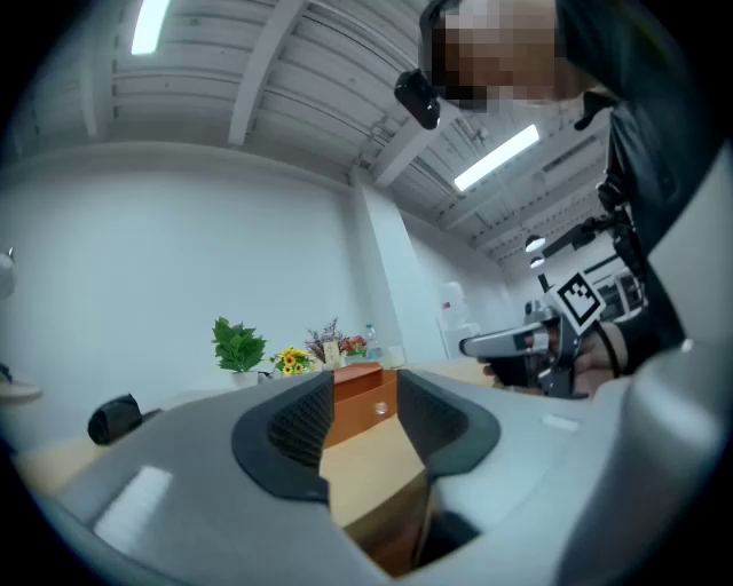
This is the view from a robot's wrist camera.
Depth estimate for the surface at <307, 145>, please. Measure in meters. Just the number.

1.52

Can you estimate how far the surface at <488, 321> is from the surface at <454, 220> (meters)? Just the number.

2.06

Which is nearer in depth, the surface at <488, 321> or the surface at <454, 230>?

surface at <488, 321>

